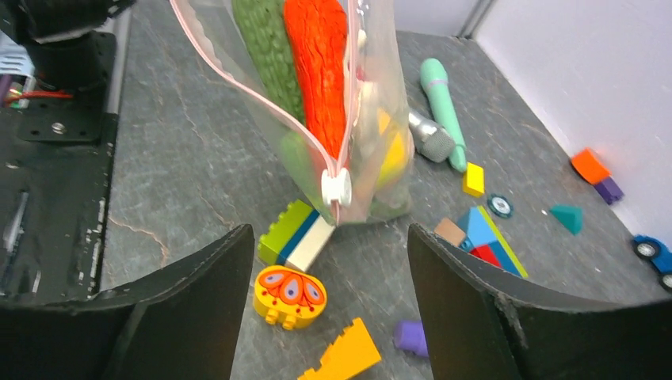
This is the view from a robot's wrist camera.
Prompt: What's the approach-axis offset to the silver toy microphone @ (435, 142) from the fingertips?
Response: 262 millimeters.

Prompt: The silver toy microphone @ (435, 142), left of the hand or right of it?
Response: Right.

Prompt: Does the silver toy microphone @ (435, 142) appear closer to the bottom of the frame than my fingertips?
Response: No.

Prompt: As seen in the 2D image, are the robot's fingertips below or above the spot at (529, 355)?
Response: Above.

